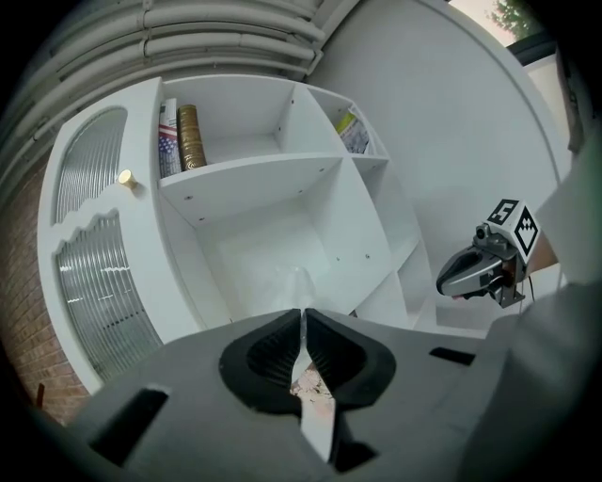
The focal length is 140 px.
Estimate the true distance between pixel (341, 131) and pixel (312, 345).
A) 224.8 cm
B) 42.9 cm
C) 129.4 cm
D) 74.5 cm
D) 74.5 cm
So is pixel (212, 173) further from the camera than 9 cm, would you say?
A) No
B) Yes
B) Yes
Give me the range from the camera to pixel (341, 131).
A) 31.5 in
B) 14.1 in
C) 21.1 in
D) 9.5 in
C) 21.1 in
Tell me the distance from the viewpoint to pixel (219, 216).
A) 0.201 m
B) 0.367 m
B) 0.367 m
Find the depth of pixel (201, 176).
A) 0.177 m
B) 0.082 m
A) 0.177 m
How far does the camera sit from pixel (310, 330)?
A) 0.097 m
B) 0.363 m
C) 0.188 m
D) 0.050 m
A) 0.097 m
